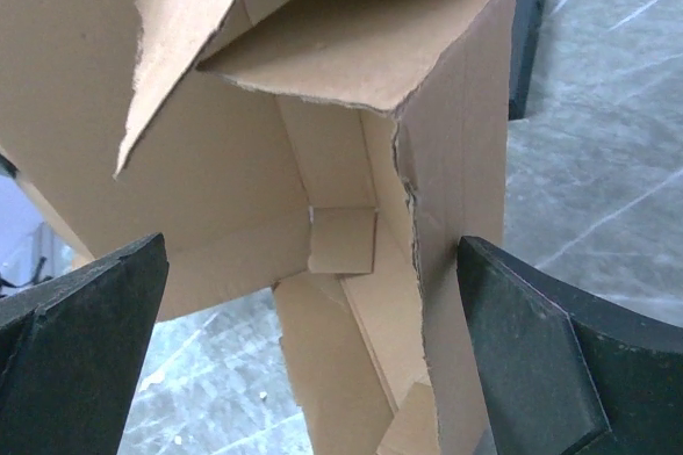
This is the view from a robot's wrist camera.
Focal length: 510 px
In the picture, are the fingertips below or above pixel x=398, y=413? above
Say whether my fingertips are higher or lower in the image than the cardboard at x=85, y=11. lower
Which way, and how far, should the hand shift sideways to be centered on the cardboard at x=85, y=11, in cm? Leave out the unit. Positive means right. -13.3
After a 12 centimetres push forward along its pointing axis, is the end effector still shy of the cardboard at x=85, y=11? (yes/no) yes
